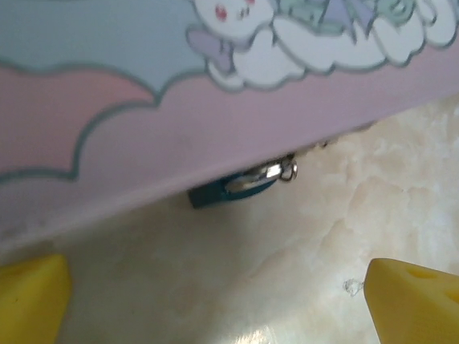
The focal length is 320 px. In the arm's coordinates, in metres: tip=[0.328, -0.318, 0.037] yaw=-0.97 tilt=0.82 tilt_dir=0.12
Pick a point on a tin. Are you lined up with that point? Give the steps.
Tin: pixel (123, 123)
Going straight down, the gripper lands at: (189, 266)
Gap right in the image ≈ -0.039 m
Gap up in the image ≈ 0.023 m
Image right, in the arm's axes = (cos(yaw), sin(yaw)) = (cos(-0.97), sin(-0.97)) = (0.565, -0.825)
Image up, in the arm's axes = (-sin(yaw), cos(yaw)) = (0.825, 0.565)
Move = gap right * image right + gap up * image up = -0.039 * (0.565, -0.825) + 0.023 * (0.825, 0.565) = (-0.003, 0.045) m
New position = tip + move = (0.328, -0.318) + (-0.003, 0.045) = (0.325, -0.273) m
Distance to move = sqrt((-0.003)^2 + 0.045^2) = 0.045 m
Lined up (within 0.02 m)? 0.045 >= 0.02, so no
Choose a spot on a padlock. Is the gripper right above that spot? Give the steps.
Padlock: pixel (228, 189)
Going straight down, the gripper lands at: (189, 266)
Gap right in the image ≈ 0.001 m
Gap up in the image ≈ 0.025 m
Image right, in the arm's axes = (cos(yaw), sin(yaw)) = (cos(-0.97), sin(-0.97)) = (0.565, -0.825)
Image up, in the arm's axes = (-sin(yaw), cos(yaw)) = (0.825, 0.565)
Move = gap right * image right + gap up * image up = 0.001 * (0.565, -0.825) + 0.025 * (0.825, 0.565) = (0.021, 0.013) m
New position = tip + move = (0.328, -0.318) + (0.021, 0.013) = (0.349, -0.305) m
Distance to move = sqrt(0.021^2 + 0.013^2) = 0.025 m
Lined up (within 0.02 m)? 0.025 >= 0.02, so no
